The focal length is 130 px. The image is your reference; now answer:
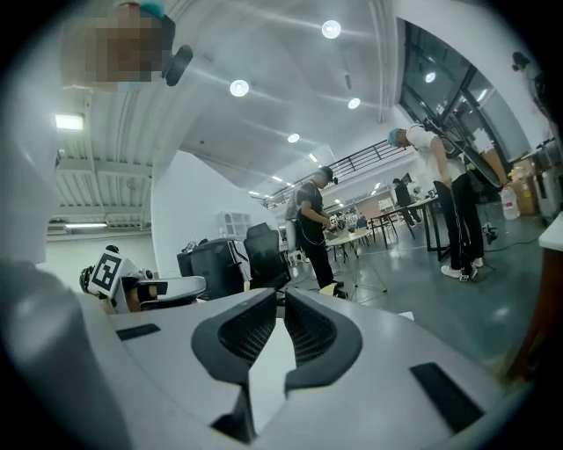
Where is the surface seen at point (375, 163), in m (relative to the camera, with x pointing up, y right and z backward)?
(2.508, 3.996, -4.675)

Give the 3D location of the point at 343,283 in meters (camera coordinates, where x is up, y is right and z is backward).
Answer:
(-0.835, 0.857, -1.632)

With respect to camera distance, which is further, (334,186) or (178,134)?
(334,186)

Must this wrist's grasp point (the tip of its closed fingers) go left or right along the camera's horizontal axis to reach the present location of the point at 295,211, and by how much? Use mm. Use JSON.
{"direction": "right", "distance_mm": 176}

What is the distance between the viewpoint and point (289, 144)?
606.9cm

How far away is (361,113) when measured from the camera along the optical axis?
4357 millimetres

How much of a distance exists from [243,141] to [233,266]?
18.838 ft

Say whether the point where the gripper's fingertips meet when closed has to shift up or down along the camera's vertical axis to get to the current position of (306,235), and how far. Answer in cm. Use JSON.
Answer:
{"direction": "down", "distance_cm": 9.4}

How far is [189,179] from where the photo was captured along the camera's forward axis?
2.613 m

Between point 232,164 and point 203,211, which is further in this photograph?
point 232,164

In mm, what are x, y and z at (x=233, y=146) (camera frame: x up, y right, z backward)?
(3517, -2184, -5408)

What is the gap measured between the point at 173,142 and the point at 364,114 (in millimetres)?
7133

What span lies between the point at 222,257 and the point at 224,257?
3.8 centimetres

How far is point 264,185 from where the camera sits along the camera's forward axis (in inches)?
328.59

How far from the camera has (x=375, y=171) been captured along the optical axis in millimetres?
4765

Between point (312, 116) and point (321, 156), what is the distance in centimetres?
261.5

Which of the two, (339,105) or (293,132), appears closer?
(339,105)

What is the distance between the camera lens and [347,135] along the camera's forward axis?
5.493 meters

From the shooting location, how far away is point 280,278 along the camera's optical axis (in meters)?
1.417

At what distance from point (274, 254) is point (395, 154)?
20.659 feet

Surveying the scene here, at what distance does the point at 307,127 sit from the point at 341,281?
20.641 ft

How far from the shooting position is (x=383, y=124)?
13.906ft

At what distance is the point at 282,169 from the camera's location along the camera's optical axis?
25.249ft

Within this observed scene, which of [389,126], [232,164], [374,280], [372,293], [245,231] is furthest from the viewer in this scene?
[232,164]

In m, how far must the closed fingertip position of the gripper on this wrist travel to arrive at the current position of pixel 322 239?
1.432

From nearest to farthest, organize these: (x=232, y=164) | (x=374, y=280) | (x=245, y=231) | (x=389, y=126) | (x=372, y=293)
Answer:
(x=372, y=293), (x=374, y=280), (x=245, y=231), (x=389, y=126), (x=232, y=164)

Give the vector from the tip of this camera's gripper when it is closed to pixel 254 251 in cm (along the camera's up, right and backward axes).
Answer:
(-34.4, -35.4, -165.8)
